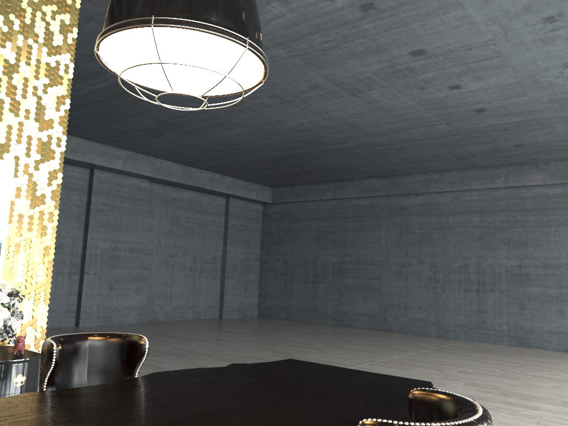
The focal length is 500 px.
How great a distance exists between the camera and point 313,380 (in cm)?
248

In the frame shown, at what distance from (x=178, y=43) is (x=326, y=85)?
18.9 feet

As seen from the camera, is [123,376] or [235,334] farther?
[235,334]

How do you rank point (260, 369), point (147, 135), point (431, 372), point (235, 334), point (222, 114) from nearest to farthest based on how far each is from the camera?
1. point (260, 369)
2. point (431, 372)
3. point (222, 114)
4. point (147, 135)
5. point (235, 334)

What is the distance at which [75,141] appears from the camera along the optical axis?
11347mm

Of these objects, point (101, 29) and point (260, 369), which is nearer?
point (260, 369)

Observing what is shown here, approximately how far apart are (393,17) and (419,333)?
384 inches

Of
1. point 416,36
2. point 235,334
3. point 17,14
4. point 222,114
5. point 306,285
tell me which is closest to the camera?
point 17,14

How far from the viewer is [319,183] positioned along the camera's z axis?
15.7 meters

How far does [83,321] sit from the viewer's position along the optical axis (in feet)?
39.0

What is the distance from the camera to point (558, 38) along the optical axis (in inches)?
231

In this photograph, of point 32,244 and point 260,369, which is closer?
point 260,369

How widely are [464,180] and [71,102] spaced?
30.9ft

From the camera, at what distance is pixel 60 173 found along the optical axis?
4.72 metres

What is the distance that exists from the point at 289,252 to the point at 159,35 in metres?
14.4

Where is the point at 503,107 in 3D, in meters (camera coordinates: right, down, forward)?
(3.64, -1.74, 8.26)

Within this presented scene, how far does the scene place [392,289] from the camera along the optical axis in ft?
45.8

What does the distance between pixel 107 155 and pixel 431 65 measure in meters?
8.16

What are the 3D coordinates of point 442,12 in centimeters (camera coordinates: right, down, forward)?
(172, -218, 541)

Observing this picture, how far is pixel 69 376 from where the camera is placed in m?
2.36

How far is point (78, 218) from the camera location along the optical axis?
12081mm

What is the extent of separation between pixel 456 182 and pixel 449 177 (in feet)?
0.75

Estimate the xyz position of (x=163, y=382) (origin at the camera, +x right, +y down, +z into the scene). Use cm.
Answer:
(-55, 77, 228)
